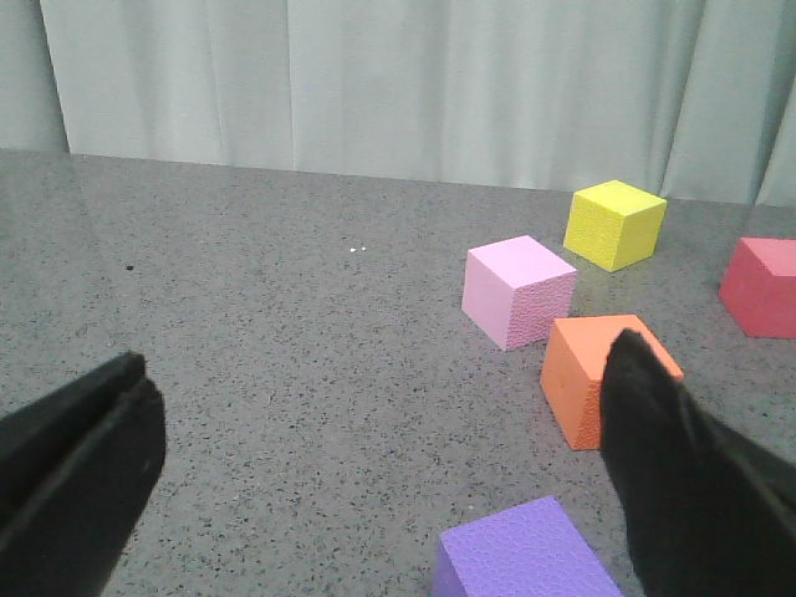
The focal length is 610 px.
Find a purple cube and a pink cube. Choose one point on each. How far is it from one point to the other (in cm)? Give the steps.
Purple cube: at (526, 550), depth ≈ 26.4 cm
Pink cube: at (518, 282), depth ≈ 44.5 cm
Difference across the image ≈ 11.6 cm
Depth difference = 44.5 − 26.4 = 18.1 cm
Distance = √(difference across the image² + depth difference²) = √(11.6² + 18.1²) = 21.5 cm
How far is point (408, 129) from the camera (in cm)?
72.0
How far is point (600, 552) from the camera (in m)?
0.33
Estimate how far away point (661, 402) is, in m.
0.09
